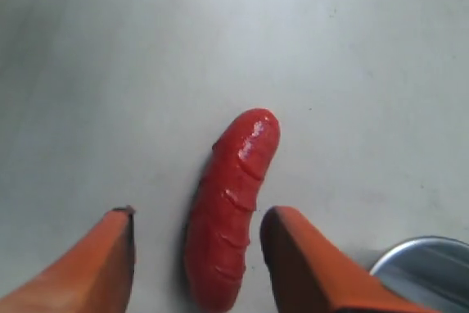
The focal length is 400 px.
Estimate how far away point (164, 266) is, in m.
0.190
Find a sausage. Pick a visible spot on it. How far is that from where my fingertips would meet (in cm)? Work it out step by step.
Where the fingertips would meet: pixel (205, 236), depth ≈ 12.0 cm
Sausage: pixel (218, 239), depth ≈ 16.8 cm
Ahead = object depth − fingertip depth = 16.8 − 12.0 = 4.8 cm
Right of the fingertips ≈ 0.5 cm
Down from the fingertips ≈ 1.4 cm
Straight-line distance = √(ahead² + right² + down²) = √(4.8² + 0.5² + 1.4²) = 5.0 cm
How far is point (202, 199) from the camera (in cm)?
17.7
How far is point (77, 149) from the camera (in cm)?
19.2
